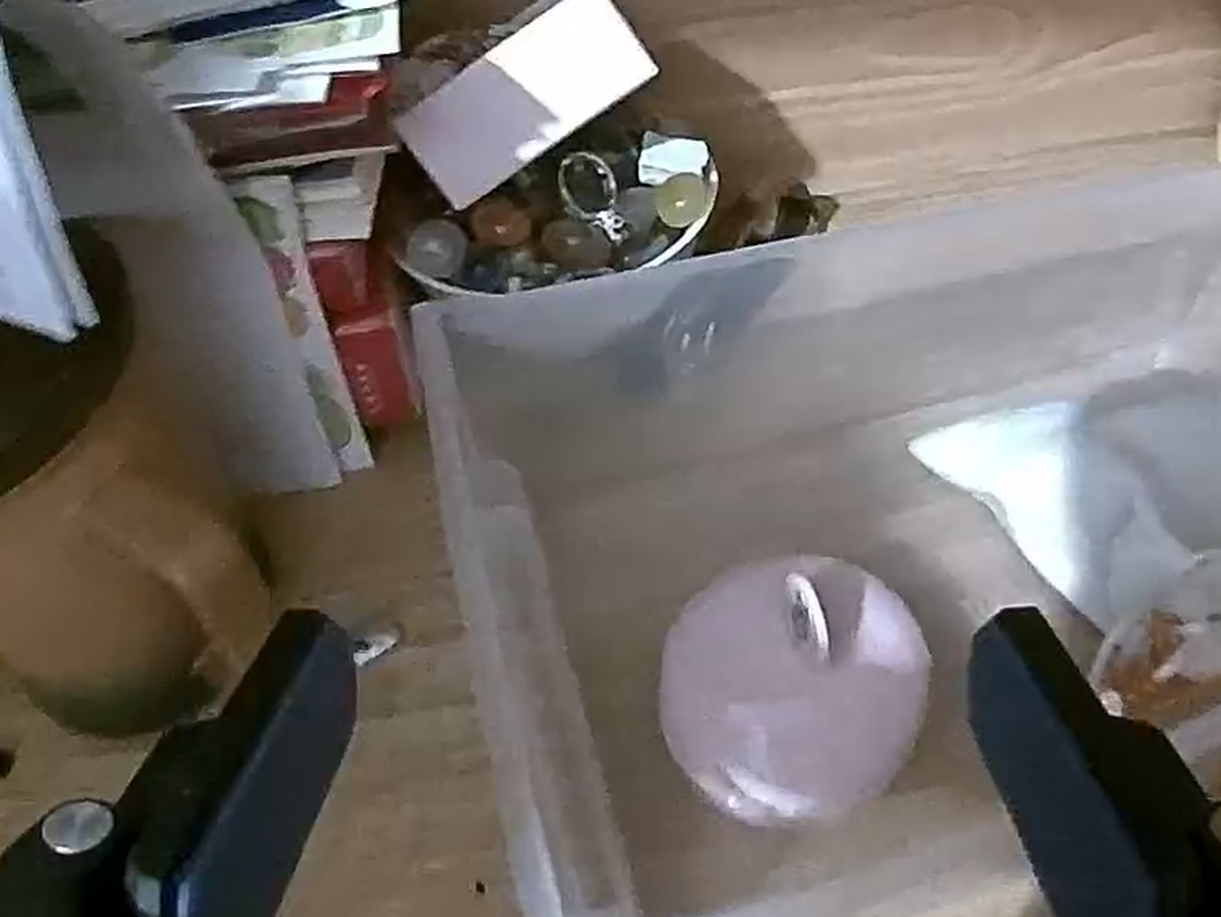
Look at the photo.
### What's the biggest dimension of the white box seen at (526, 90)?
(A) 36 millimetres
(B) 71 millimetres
(B) 71 millimetres

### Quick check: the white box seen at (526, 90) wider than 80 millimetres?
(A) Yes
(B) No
(B) No

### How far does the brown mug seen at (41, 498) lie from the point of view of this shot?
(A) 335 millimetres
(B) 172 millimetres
(B) 172 millimetres

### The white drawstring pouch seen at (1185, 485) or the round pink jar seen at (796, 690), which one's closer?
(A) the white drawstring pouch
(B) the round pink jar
(B) the round pink jar

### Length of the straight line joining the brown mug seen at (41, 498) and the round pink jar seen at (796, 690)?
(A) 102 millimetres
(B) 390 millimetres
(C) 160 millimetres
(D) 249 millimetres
(C) 160 millimetres

